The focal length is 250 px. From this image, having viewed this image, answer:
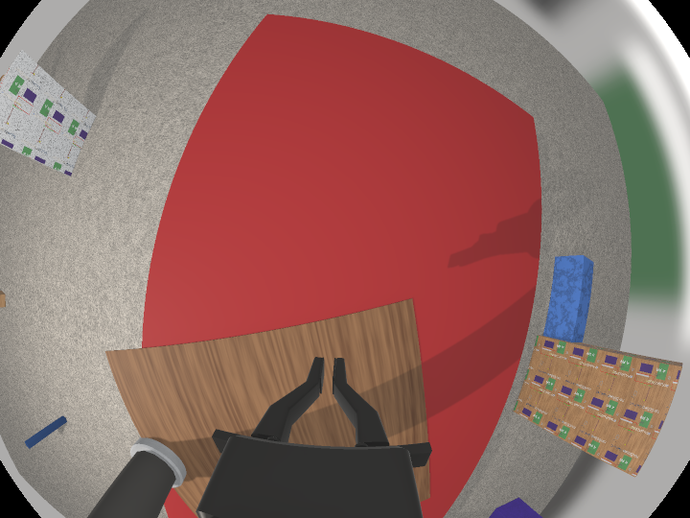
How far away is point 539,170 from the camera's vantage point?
338mm

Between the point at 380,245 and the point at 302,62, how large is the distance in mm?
276

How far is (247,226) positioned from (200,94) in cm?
140.1

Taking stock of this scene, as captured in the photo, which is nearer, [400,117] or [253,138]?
[253,138]

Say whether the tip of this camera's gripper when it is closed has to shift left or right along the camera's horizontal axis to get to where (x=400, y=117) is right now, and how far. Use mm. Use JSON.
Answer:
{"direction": "right", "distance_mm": 83}

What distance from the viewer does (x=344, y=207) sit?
0.885 ft

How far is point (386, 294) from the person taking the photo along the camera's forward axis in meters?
0.28

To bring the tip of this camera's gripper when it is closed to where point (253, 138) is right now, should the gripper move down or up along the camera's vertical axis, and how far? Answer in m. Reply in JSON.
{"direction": "up", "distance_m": 0.210}

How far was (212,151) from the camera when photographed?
0.801 ft

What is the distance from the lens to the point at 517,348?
312 millimetres

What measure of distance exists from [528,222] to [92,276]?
1830mm

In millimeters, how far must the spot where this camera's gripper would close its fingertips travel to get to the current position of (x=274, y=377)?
133

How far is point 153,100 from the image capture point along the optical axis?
0.97 meters

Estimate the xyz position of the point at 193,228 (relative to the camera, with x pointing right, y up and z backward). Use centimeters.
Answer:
(-16.8, 3.3, -23.9)

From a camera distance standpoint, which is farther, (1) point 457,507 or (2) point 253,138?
(1) point 457,507

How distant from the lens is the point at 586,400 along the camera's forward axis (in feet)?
2.59

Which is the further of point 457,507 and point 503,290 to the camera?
point 457,507

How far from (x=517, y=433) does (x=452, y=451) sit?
2007 mm

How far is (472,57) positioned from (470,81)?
1967mm

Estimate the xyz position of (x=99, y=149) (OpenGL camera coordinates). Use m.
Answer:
(-1.545, 0.690, -0.896)

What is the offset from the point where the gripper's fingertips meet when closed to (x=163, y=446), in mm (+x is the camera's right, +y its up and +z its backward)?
(-241, -190, -56)

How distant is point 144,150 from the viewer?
0.97 m

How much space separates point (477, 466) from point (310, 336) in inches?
84.99

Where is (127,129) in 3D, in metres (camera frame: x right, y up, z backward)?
(-1.311, 0.784, -0.942)

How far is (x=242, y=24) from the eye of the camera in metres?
1.08
